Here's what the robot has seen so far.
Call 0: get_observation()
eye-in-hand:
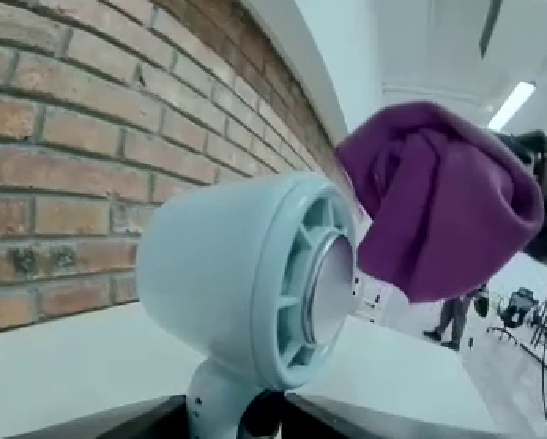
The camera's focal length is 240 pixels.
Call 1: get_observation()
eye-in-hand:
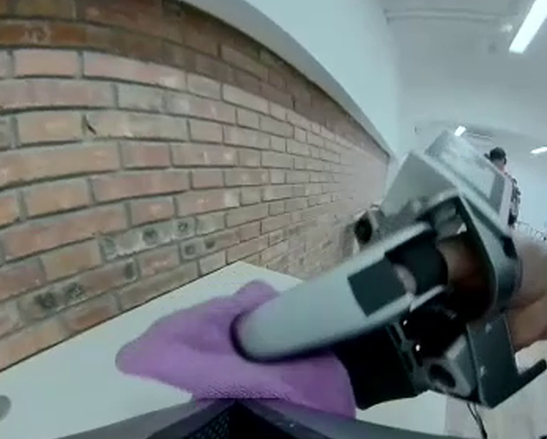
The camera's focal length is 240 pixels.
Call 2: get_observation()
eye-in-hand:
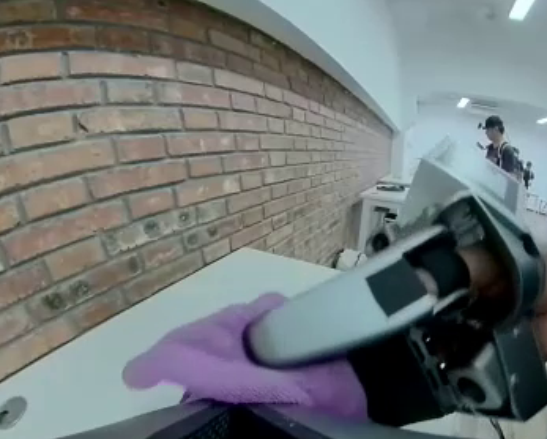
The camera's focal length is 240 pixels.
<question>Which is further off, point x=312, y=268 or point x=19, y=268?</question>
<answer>point x=312, y=268</answer>
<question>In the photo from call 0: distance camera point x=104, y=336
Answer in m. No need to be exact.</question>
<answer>approximately 0.24 m</answer>
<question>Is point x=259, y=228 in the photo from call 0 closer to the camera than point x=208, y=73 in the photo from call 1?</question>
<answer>yes</answer>
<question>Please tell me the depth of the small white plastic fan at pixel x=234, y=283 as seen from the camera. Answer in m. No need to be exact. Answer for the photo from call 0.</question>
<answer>approximately 0.06 m</answer>
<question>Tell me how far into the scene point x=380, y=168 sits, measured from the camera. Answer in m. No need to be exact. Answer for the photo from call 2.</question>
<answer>approximately 3.00 m</answer>
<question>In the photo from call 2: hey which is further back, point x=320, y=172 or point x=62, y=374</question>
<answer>point x=320, y=172</answer>
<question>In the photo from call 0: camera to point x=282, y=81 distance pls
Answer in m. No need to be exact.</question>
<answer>approximately 0.78 m</answer>
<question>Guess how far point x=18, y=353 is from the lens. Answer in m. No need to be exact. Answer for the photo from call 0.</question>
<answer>approximately 0.14 m</answer>
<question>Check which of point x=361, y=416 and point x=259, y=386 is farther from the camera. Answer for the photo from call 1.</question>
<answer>point x=361, y=416</answer>
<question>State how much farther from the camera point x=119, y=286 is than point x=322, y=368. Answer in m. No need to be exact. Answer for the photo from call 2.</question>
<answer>approximately 0.33 m</answer>
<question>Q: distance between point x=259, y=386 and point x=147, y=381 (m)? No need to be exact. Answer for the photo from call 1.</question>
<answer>approximately 0.31 m</answer>
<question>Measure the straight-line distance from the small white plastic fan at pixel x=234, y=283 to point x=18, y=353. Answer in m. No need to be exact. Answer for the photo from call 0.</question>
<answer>approximately 0.31 m</answer>
